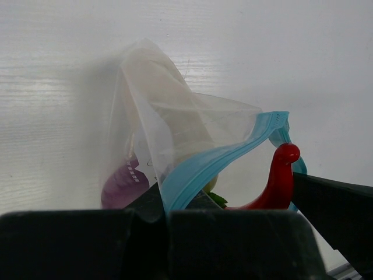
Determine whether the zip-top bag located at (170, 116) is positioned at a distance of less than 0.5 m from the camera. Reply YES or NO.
YES
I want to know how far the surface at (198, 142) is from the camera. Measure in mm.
266
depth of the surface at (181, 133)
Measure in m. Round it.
0.26
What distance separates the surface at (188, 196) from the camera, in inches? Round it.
4
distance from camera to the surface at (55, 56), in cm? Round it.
20
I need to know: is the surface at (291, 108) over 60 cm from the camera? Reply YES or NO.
NO
